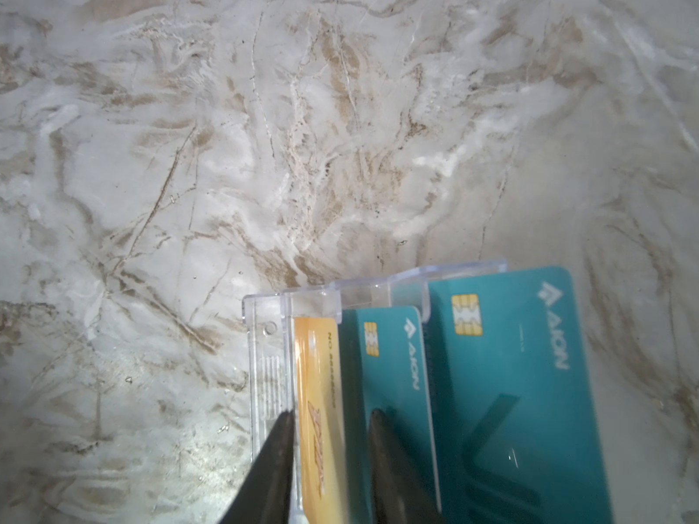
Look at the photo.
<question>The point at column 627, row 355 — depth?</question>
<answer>17.7 cm</answer>
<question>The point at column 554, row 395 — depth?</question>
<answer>7.2 cm</answer>
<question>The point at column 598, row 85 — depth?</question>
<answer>19.8 cm</answer>
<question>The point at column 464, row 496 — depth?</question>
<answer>8.8 cm</answer>
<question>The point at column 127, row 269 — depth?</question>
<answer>17.8 cm</answer>
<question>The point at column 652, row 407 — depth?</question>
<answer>17.3 cm</answer>
